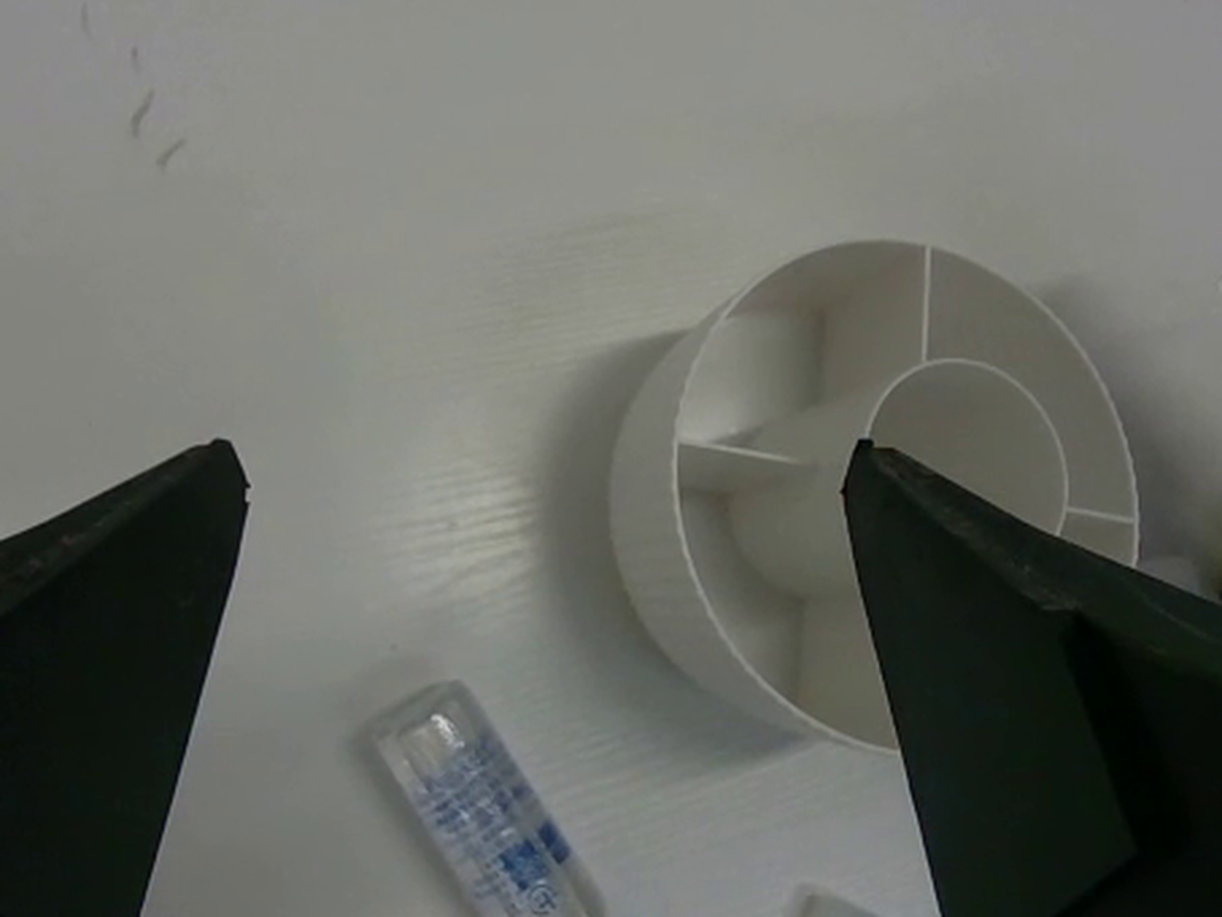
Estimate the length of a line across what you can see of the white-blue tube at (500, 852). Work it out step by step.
Physical size ≈ 3.5 cm
Edges: (453, 882), (552, 821)
Size in the image = √((552 − 453)² + (882 − 821)²) = 116 px
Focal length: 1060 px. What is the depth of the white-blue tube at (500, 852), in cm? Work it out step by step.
Depth = focal length × physical size / size in the image = 1060 × 3.5 / 116 = 32.0 cm
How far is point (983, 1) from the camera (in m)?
0.469
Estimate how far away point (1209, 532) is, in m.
0.432
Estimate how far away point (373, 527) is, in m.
0.350
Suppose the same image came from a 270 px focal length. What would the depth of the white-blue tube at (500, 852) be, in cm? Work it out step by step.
Depth = focal length × physical size / size in the image = 270 × 3.5 / 116 = 8.1 cm
